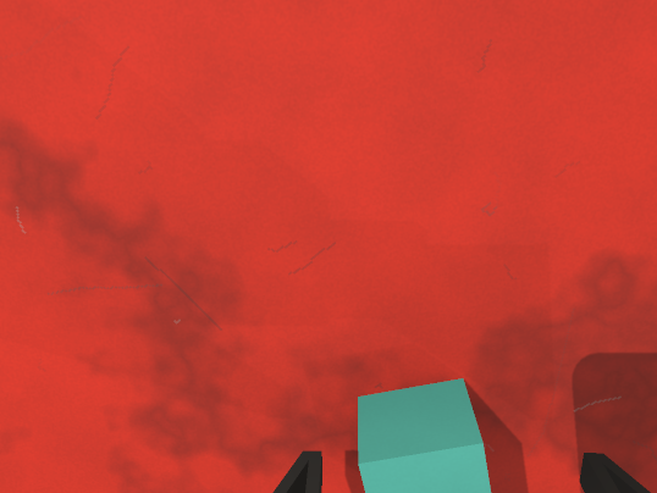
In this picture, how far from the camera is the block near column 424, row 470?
Approximately 14.3 centimetres.
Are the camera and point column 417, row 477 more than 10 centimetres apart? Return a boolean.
True
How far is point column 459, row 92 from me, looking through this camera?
Approximately 14.4 centimetres.
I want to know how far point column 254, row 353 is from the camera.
Approximately 16.7 centimetres.
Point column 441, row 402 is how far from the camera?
Approximately 15.9 centimetres.
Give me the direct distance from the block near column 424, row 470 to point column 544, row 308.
Approximately 5.0 centimetres.
